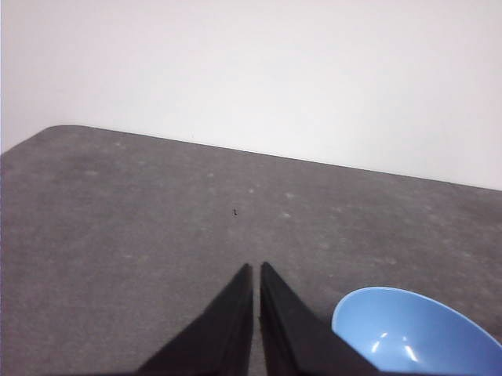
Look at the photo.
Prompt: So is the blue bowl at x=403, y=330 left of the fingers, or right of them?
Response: Hmm, right.

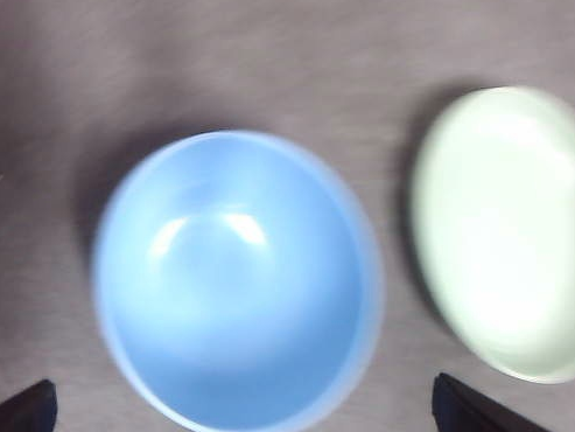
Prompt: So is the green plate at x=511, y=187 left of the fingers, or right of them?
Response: Hmm, right.

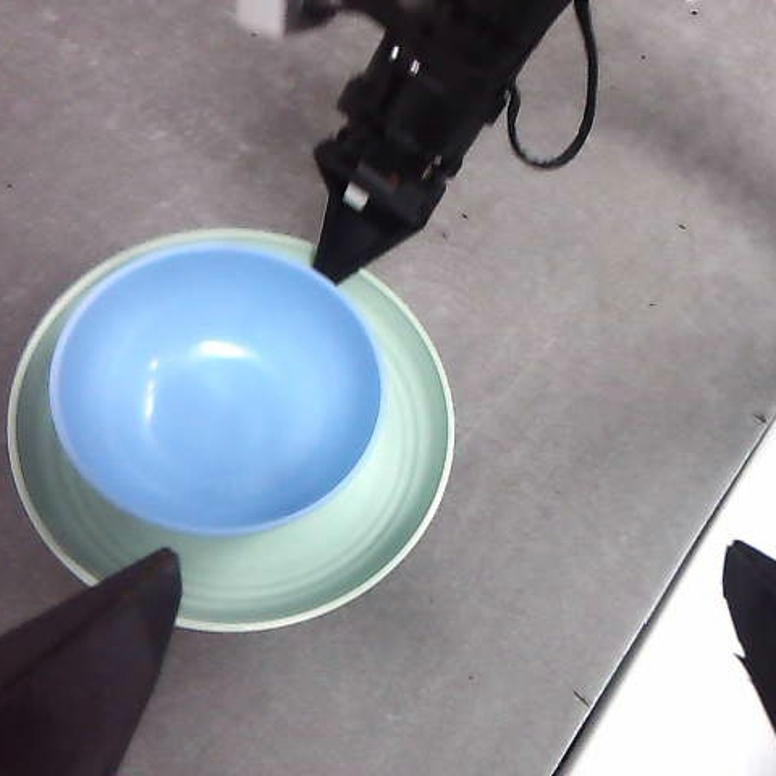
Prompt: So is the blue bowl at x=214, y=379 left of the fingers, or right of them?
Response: Hmm, left.

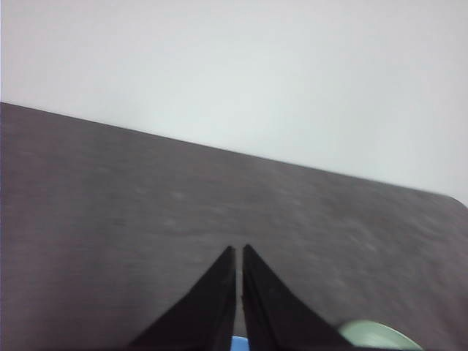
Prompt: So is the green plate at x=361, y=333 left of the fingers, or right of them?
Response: Hmm, right.

